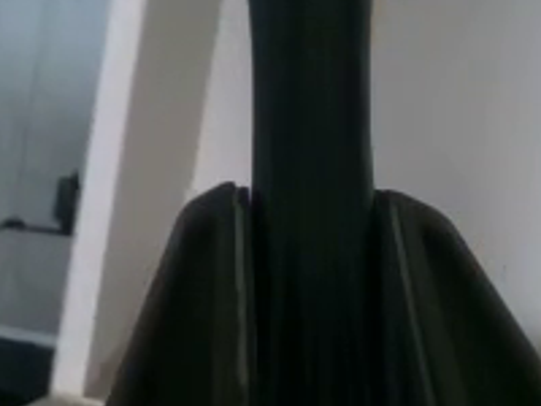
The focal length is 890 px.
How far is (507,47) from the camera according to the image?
566 millimetres

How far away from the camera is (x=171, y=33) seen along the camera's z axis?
0.503 meters

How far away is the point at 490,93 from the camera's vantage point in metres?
0.569

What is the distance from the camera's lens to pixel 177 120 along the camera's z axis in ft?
1.770

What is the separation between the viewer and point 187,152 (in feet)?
1.856

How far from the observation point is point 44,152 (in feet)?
3.397

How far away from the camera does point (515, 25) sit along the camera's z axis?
565 millimetres

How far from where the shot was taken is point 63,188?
1.014 metres
